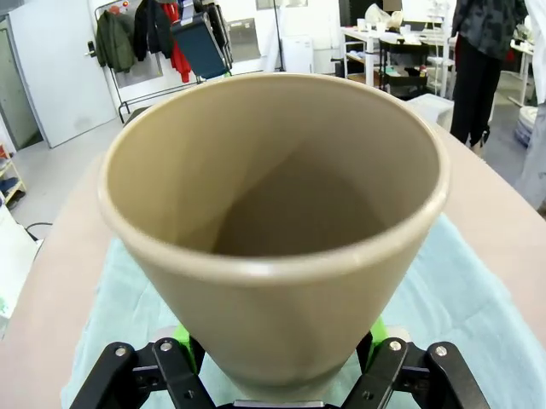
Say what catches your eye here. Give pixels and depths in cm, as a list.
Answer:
- green mat (465, 307): 17.9 cm
- upright brown tumbler (273, 230): 13.4 cm

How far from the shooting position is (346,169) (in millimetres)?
105

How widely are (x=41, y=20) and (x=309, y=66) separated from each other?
337.7cm

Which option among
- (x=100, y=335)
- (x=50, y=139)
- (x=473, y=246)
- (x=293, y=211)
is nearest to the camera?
(x=293, y=211)

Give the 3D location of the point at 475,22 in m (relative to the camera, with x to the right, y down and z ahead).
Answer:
(1.136, -1.079, 1.262)

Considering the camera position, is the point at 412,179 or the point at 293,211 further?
the point at 293,211

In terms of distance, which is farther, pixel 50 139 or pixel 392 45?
pixel 50 139

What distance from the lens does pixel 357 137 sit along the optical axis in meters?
0.097

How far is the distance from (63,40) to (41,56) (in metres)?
0.352

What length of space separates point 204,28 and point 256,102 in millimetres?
143

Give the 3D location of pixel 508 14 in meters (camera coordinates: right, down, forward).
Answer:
(1.327, -1.128, 1.136)

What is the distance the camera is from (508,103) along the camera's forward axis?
2681 mm

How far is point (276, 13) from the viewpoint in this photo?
3001 millimetres

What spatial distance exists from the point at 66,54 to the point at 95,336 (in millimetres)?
4024

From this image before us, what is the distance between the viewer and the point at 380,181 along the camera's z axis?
9.5 cm

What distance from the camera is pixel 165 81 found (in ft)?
11.035

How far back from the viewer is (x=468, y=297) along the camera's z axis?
7.23 inches

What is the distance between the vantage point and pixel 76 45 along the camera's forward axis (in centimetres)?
275.1
